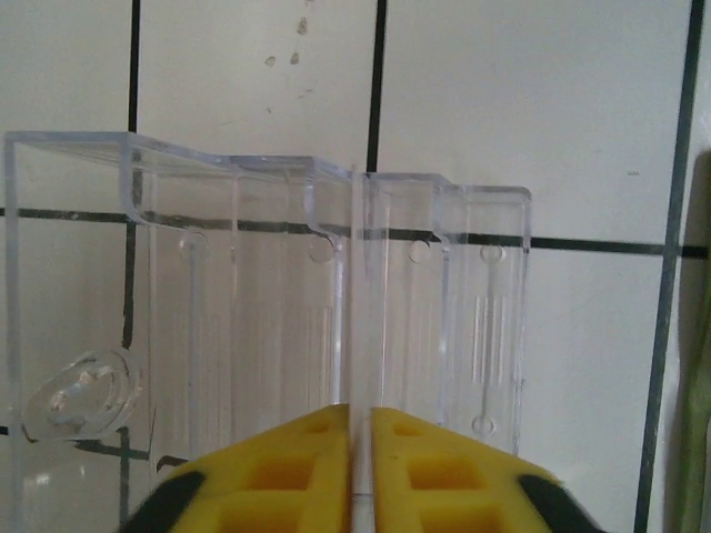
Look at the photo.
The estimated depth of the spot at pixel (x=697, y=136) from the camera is 5.4 in.
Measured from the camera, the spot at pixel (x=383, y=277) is 6.3 in away.
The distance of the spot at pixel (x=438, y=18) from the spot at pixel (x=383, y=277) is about 3.6 in.
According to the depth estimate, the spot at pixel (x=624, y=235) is 5.7 in from the camera.
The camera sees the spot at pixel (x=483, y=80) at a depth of 5.9 in.
